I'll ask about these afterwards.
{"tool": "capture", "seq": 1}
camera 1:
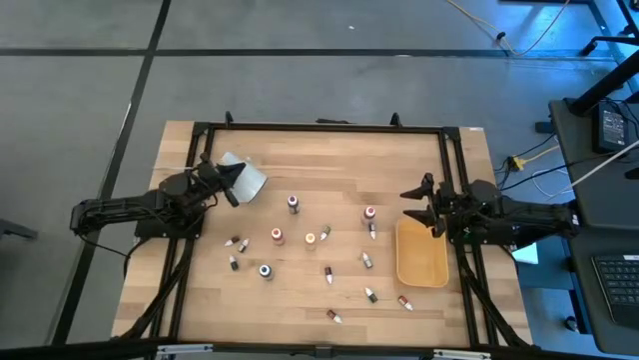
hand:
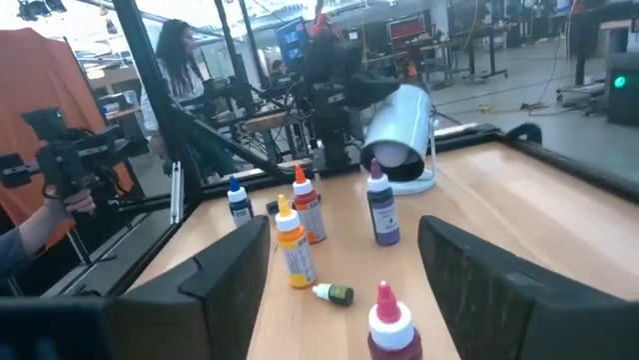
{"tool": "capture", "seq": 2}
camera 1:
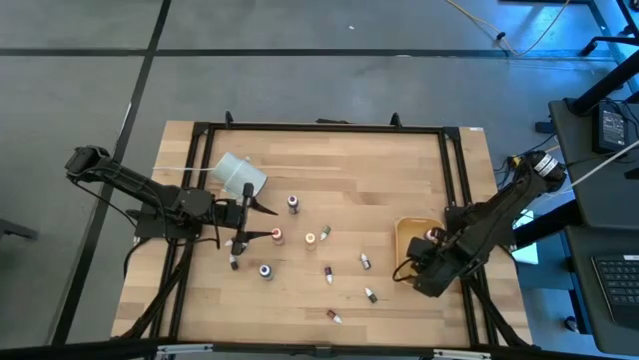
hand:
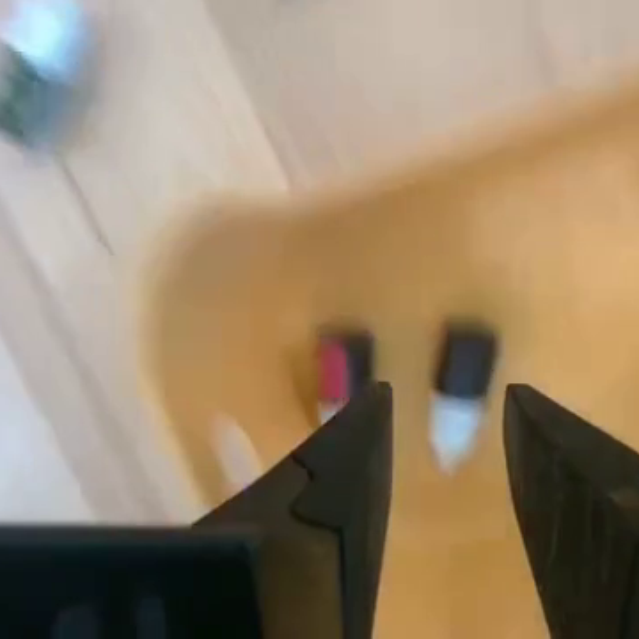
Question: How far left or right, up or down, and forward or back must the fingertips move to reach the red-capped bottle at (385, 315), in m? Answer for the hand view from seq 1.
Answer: right 0.030; down 0.092; forward 0.061

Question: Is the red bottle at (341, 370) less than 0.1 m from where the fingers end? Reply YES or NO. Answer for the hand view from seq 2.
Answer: YES

